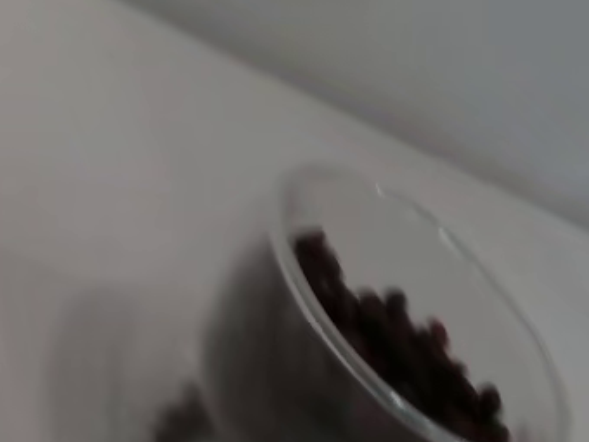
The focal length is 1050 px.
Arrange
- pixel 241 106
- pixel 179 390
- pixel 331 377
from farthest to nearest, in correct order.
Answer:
pixel 241 106 > pixel 179 390 > pixel 331 377

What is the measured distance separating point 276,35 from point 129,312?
8.60 inches

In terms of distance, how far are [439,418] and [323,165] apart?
0.743 feet

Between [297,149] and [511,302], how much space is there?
4.89 inches

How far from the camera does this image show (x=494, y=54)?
527 mm

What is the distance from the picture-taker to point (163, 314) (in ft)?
1.006

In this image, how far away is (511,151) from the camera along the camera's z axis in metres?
0.580

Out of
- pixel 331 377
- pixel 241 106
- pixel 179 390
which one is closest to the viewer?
pixel 331 377

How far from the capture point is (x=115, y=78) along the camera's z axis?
38.8 cm

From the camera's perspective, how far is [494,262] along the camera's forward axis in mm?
507

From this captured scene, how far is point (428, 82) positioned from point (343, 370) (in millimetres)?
339

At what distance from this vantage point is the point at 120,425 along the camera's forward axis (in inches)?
10.50

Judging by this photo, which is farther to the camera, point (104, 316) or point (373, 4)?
point (373, 4)

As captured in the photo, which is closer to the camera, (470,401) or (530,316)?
(470,401)

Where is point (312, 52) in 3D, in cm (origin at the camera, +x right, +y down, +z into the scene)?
(0.9, -7.9, 49.6)

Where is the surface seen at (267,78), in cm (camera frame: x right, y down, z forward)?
(-1.2, -6.4, 47.9)

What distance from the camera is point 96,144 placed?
1.146ft

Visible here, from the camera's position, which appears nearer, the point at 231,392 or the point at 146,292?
the point at 231,392

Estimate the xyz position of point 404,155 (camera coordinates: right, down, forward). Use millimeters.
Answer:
(55, -33, 526)

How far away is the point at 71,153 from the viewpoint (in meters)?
0.337

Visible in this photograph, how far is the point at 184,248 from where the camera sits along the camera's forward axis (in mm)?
339

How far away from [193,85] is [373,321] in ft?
0.643

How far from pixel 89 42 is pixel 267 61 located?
115 mm
